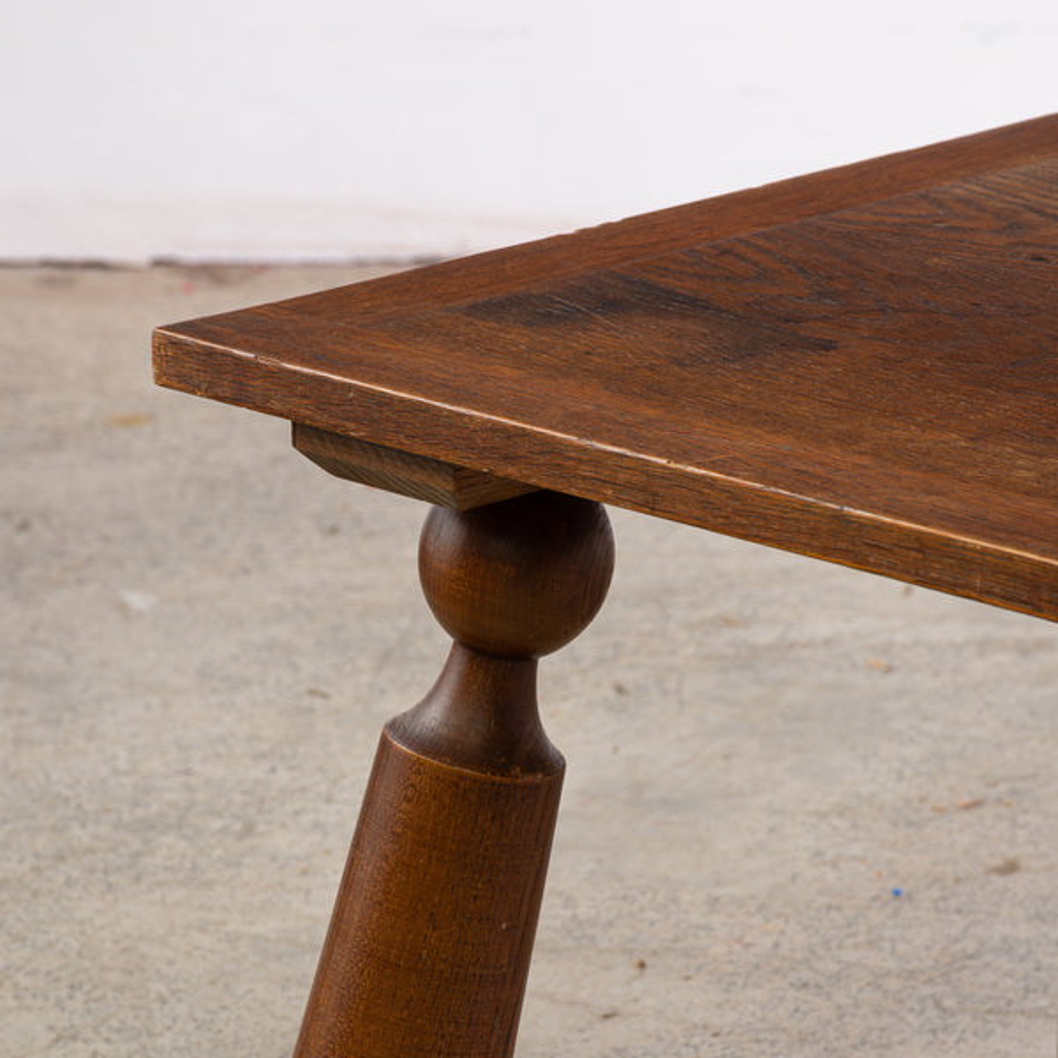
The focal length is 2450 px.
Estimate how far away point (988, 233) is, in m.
1.071
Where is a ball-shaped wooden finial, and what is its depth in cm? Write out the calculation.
Location: (517, 572)
Endpoints: (424, 589), (612, 554)
Size in pixels = √((612 − 424)² + (589 − 554)²) = 191 px
True size ≈ 7.6 cm
Distance from the camera = focal length × true size / size in pixels = 2450 × 7.6 / 191 = 97.5 cm
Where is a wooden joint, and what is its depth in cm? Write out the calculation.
Location: (402, 471)
Endpoints: (293, 441), (535, 491)
Size in pixels = √((535 − 293)² + (491 − 441)²) = 247 px
True size ≈ 9.0 cm
Distance from the camera = focal length × true size / size in pixels = 2450 × 9.0 / 247 = 89.3 cm
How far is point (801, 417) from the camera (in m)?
0.816
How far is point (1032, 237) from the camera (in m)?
1.068
